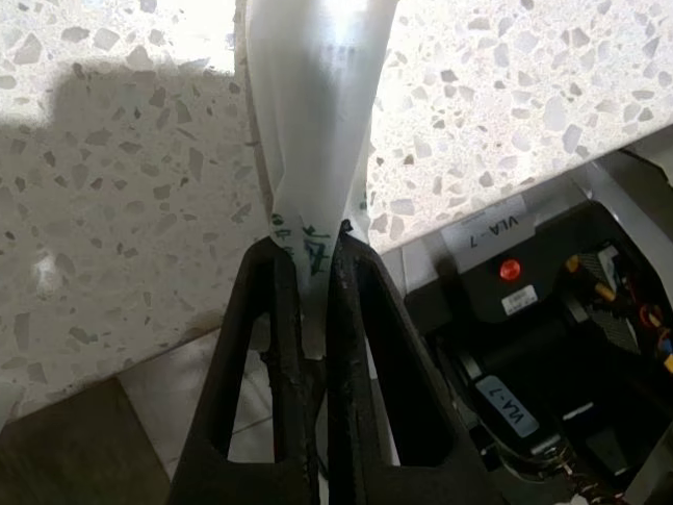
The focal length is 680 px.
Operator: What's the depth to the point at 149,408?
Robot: 100.0 cm
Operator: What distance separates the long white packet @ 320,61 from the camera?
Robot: 11.1 cm
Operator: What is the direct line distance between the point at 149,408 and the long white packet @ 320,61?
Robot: 97.2 cm
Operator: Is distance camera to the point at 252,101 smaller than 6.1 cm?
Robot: No
